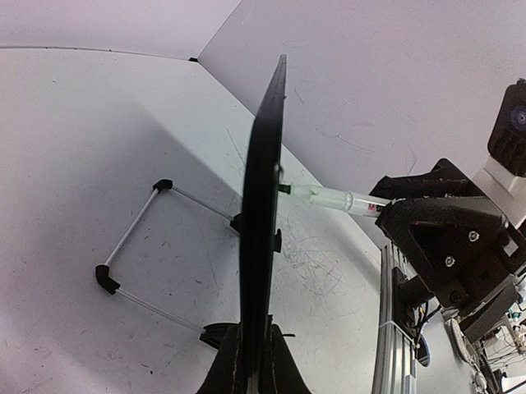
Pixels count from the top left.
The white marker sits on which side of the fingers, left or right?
right
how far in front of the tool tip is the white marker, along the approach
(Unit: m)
0.044
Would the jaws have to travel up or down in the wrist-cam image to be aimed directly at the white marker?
up
